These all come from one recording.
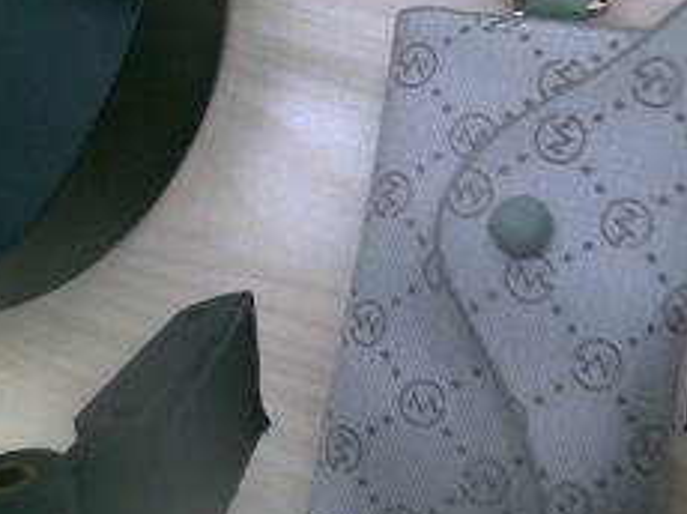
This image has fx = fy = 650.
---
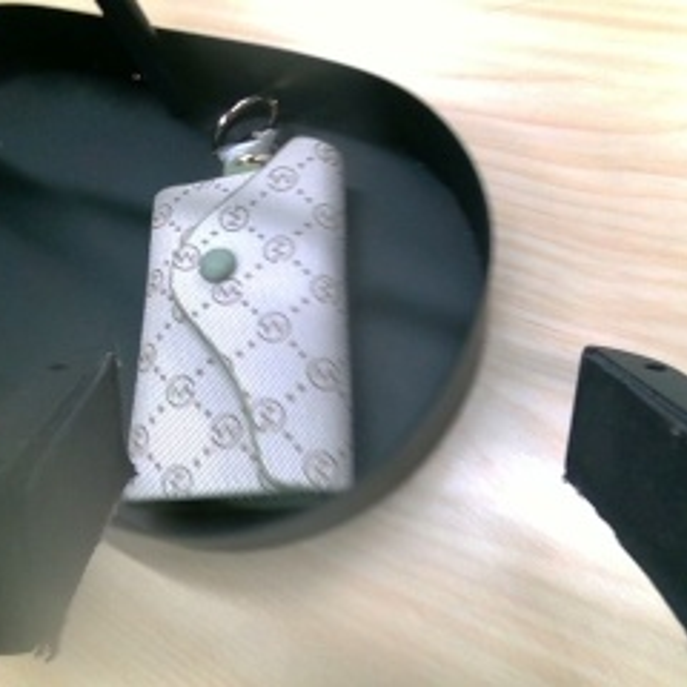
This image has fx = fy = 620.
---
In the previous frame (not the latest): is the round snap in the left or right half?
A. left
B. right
B

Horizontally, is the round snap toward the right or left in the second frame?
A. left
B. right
A

